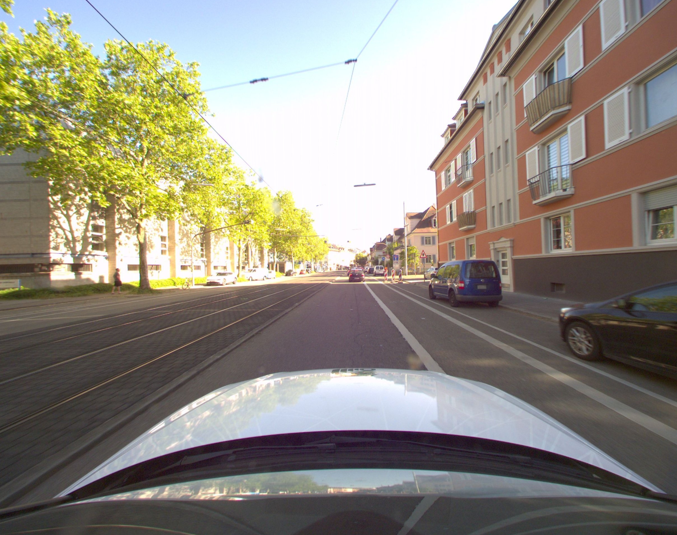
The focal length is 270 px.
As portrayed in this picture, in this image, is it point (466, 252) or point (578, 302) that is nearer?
point (578, 302)

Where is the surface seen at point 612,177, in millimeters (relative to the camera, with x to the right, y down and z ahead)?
(8593, -2787, 8119)

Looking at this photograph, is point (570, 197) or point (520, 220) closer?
point (570, 197)

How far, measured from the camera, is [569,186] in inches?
387

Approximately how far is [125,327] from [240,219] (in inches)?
1274

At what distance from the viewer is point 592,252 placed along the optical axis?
8.82 metres

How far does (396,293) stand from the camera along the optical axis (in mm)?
15741

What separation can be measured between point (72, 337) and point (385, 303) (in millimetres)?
9301

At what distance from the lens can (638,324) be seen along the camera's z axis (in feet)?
11.3

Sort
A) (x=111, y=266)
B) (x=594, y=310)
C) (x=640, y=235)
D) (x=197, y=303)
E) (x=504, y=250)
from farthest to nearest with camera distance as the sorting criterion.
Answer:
(x=111, y=266)
(x=504, y=250)
(x=197, y=303)
(x=640, y=235)
(x=594, y=310)

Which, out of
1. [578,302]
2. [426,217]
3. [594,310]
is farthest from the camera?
[426,217]

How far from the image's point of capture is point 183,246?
110 ft

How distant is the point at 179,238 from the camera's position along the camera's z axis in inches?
1285

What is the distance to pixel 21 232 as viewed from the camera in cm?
1929

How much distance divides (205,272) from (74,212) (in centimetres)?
1796

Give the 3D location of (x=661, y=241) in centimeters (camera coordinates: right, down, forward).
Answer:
(878, -71, 698)

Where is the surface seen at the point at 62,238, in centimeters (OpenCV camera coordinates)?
(-1933, -198, 1990)

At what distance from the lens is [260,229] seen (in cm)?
4118

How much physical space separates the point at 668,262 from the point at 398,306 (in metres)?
7.42

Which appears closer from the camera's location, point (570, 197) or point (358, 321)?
point (358, 321)

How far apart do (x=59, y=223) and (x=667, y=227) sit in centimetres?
3126

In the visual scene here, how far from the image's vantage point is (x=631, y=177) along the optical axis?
7.51m

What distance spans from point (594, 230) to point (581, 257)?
1025 millimetres
